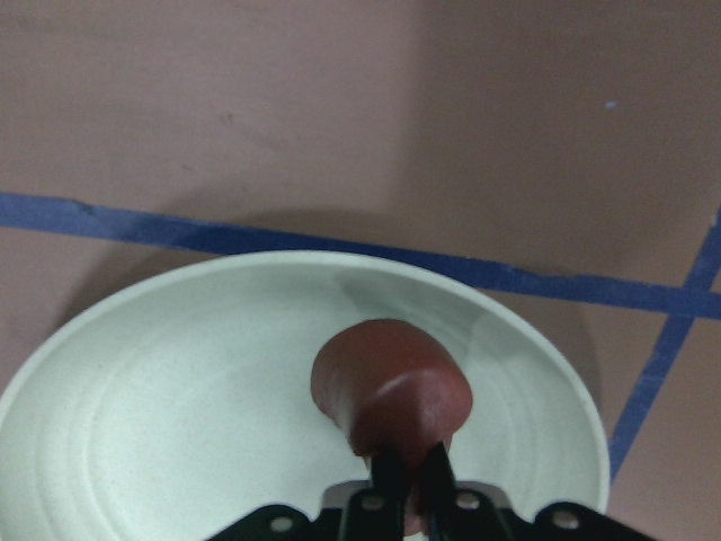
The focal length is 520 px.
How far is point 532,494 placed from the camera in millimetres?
191

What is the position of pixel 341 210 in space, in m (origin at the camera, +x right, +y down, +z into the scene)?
(-0.007, -0.017, 0.151)

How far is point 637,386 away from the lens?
18.6cm

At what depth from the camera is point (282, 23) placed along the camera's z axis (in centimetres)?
13.0

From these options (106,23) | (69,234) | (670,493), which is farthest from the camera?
(670,493)

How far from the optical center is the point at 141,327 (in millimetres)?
154

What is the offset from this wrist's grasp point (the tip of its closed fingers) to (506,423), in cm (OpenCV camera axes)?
(3.7, -0.5, 2.1)

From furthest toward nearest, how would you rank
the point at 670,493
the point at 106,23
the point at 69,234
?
the point at 670,493 > the point at 69,234 > the point at 106,23

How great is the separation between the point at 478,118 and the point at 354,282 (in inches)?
2.24

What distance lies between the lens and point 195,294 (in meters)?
0.148

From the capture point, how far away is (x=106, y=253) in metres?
0.152

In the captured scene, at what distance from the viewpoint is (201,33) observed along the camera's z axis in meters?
0.130

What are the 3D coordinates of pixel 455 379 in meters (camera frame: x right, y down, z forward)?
(0.025, 0.030, 0.144)

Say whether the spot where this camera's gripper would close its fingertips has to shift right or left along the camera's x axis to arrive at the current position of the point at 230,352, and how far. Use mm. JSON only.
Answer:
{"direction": "left", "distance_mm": 55}

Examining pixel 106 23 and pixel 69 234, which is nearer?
pixel 106 23

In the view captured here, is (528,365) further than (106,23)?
Yes

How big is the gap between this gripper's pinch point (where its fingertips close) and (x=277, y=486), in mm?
57

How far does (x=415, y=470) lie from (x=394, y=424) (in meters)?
0.013

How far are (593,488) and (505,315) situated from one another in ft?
0.257

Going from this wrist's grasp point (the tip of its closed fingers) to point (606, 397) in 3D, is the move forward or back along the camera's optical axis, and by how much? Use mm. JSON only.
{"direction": "forward", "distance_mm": 27}

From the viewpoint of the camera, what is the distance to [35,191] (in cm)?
14.4

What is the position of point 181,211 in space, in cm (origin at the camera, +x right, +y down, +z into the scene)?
(-5.2, -1.7, 14.8)

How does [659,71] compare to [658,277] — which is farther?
[658,277]

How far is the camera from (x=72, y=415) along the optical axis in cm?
16.5

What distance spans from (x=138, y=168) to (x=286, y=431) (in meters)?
0.098

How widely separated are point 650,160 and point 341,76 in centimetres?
9.2

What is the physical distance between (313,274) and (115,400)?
8.2cm
